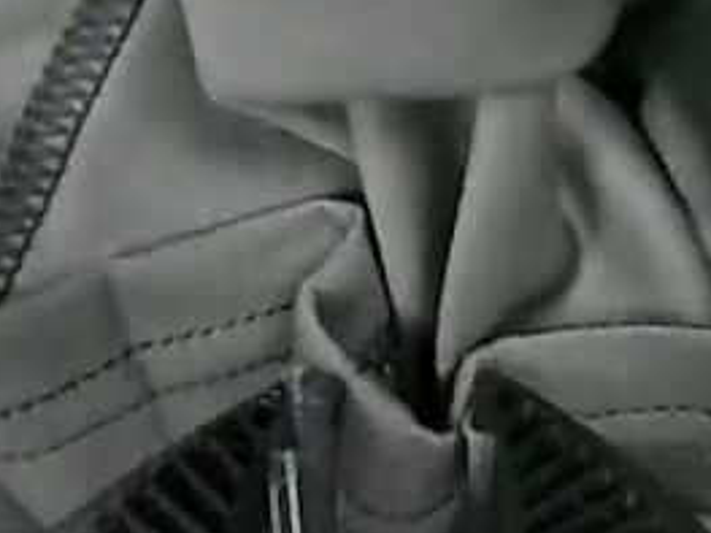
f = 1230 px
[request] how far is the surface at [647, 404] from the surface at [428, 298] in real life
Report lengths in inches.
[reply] 1.1 in
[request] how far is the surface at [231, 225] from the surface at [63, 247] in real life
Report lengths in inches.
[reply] 0.7 in
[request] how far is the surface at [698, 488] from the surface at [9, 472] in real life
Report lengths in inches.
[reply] 3.2 in
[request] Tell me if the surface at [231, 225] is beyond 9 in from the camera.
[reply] Nope
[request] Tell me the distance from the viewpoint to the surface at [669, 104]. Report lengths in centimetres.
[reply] 13.2 cm
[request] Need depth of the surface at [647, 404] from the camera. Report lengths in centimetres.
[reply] 14.0 cm
